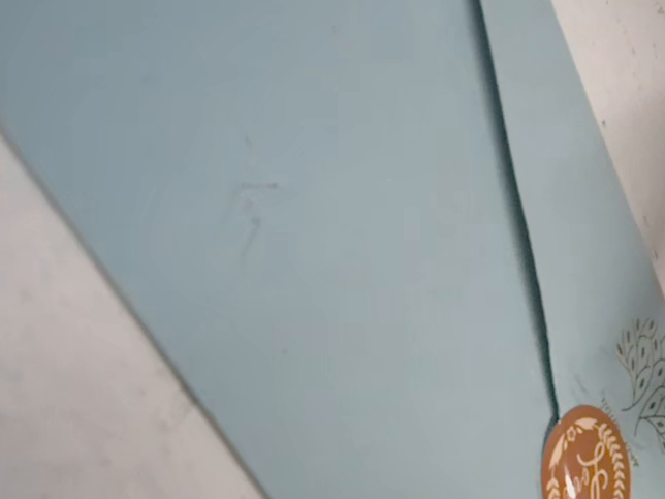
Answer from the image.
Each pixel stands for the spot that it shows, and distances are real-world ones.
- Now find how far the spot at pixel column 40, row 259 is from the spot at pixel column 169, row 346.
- 1.7 centimeters
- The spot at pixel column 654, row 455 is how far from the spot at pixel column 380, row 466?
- 8.7 centimeters
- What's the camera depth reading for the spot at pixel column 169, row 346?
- 9.7 centimeters
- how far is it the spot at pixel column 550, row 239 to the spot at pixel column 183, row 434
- 8.8 centimeters
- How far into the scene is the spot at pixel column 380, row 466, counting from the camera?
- 11.2 centimeters
